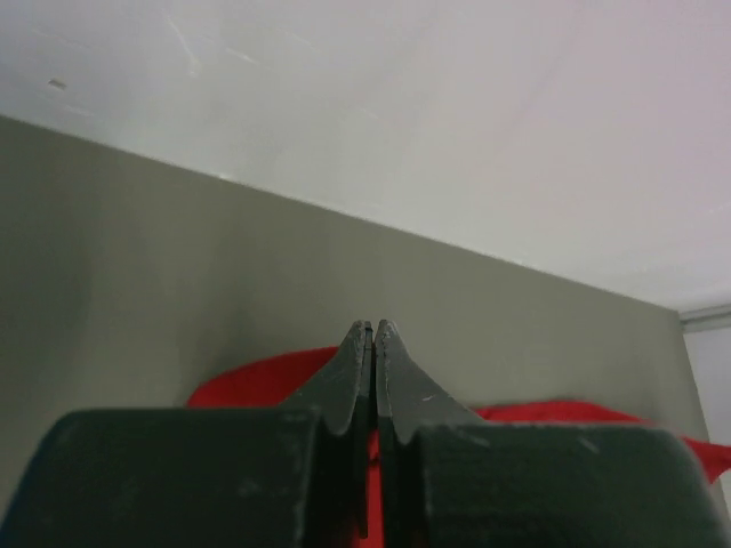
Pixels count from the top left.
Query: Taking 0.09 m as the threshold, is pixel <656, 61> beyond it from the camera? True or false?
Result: true
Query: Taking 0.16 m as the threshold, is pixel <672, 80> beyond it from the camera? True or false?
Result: true
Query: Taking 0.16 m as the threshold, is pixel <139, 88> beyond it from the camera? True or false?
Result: true
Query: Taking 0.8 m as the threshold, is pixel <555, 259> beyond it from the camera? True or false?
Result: false
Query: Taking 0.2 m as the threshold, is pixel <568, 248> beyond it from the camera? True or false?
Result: true
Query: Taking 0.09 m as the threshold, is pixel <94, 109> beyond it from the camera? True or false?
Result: true
